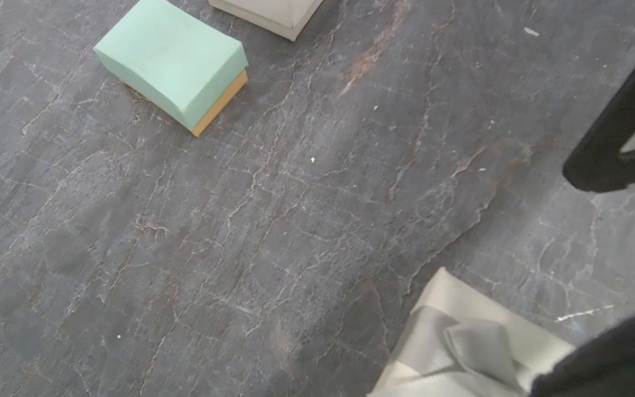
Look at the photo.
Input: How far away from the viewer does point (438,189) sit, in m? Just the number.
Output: 0.20
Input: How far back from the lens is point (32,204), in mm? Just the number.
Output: 216
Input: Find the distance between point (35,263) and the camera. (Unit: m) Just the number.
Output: 0.20
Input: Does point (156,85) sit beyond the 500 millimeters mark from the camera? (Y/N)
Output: N.
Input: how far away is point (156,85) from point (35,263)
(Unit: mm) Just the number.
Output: 119
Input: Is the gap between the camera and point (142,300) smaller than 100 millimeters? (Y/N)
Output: N.
